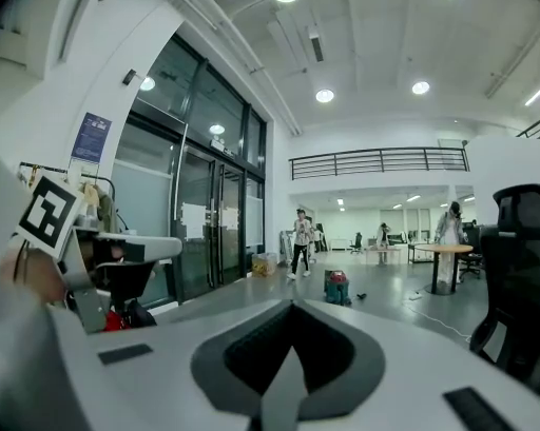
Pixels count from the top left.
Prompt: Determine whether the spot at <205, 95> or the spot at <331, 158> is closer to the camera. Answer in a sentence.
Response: Measured from the camera, the closer of the spot at <205, 95> and the spot at <331, 158> is the spot at <205, 95>.

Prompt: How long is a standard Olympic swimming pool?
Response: 50 metres

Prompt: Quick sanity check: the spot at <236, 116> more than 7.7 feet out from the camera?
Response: Yes

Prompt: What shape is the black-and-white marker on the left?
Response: The black-and-white marker is square.

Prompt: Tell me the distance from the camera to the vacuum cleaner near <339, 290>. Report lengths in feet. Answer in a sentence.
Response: The range from the camera to the vacuum cleaner near <339, 290> is 6.8 feet.

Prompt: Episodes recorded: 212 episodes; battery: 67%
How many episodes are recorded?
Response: 212 episodes

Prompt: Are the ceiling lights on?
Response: Yes, they are on.

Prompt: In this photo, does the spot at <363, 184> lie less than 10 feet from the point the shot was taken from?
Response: No

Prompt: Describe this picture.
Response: A wide-angle view of a bright, high-ceilinged indoor space with tall dark-framed glass doors, a few people, tables, office chairs and a railed upper level.

